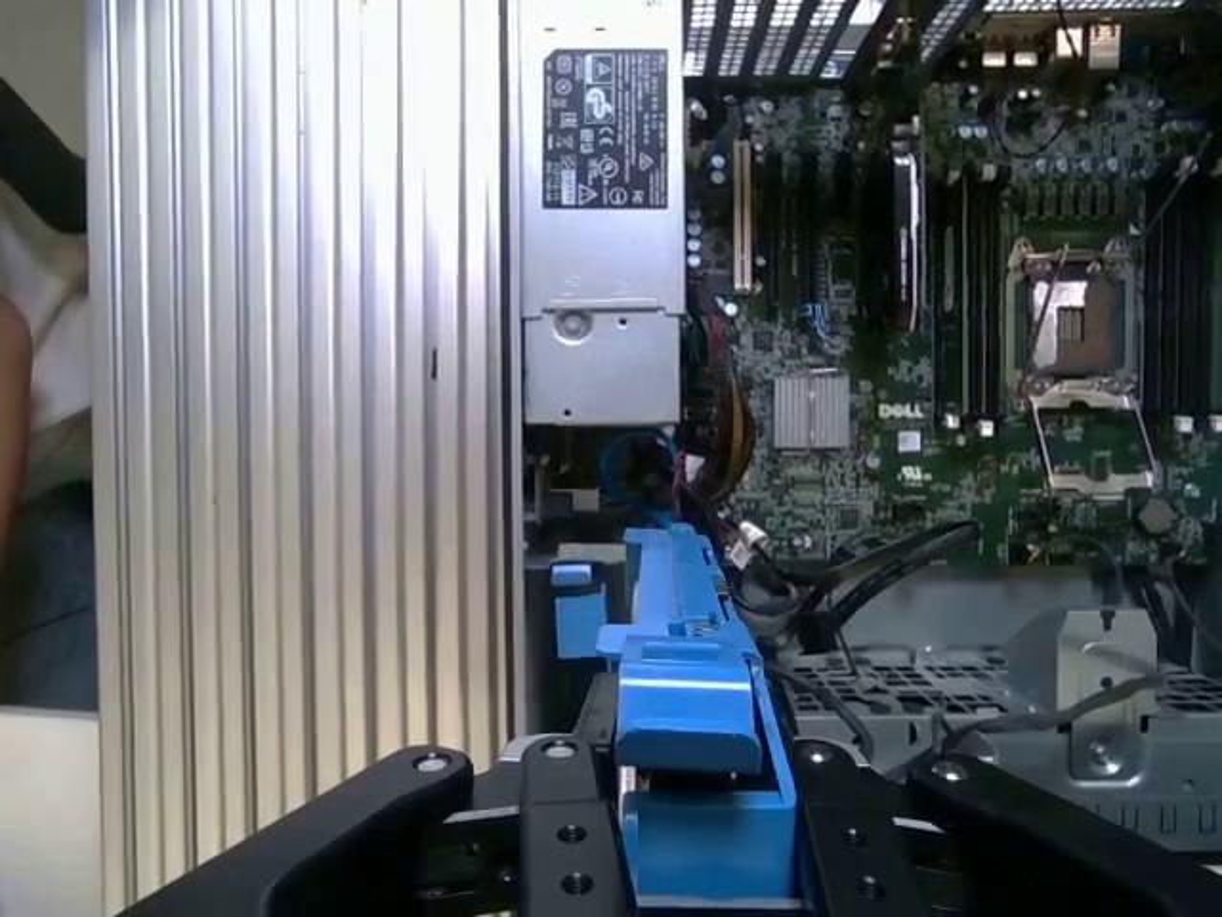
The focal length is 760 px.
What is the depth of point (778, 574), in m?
0.44
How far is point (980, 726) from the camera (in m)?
0.34
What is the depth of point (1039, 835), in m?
0.10
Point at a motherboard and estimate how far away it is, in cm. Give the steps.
Location: (999, 363)
Edge pixels: (954, 83), (954, 518)
Apparent span = 518 - 83 = 435 px
Physical span ≈ 25.0 cm
Distance from the camera = focal length × physical span / apparent span = 760 × 25.0 / 435 = 43.7 cm
